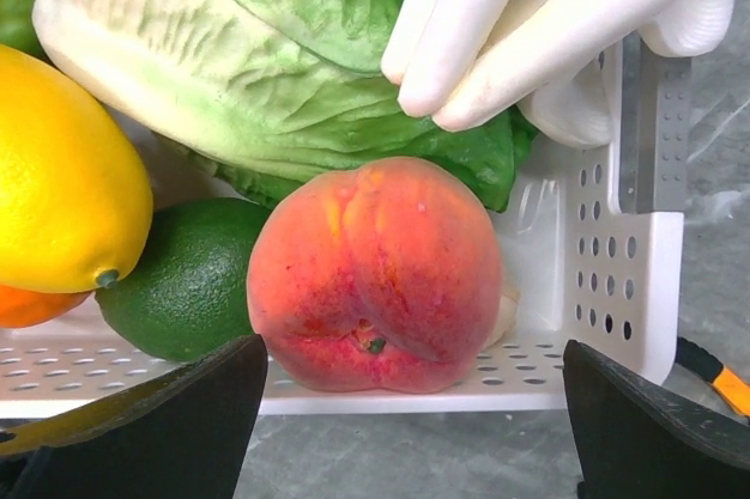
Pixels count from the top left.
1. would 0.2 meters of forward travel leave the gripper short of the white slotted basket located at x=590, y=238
no
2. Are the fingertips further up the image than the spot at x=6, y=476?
yes
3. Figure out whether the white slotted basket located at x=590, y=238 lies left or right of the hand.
right
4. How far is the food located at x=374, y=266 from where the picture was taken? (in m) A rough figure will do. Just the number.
0.14
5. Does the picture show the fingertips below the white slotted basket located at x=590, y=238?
yes
